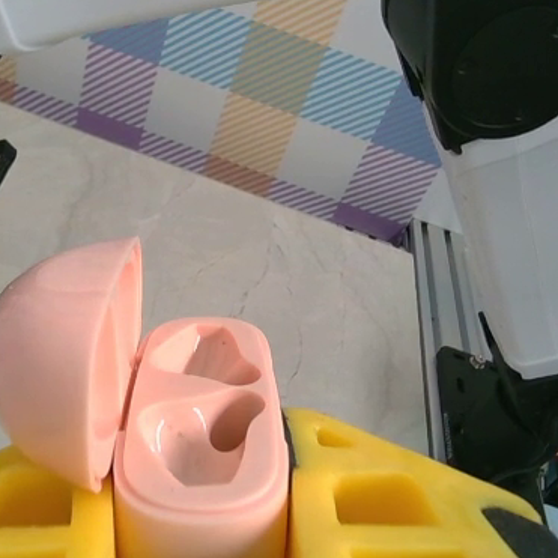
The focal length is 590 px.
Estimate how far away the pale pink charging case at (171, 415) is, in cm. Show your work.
Real span ≈ 3.4 cm
Edge pixels: (13, 442), (277, 397)
Apparent span = √((277 - 13)² + (442 - 397)²) = 268 px
Distance = focal length · real span / apparent span = 590 · 3.4 / 268 = 7.5 cm
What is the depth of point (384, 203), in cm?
72.9
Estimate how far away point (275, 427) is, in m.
0.073
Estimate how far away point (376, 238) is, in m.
0.760
